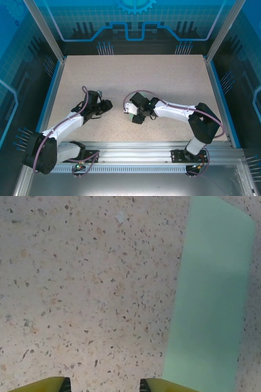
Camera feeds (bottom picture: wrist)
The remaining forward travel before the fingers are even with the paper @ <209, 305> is 156 millimetres.
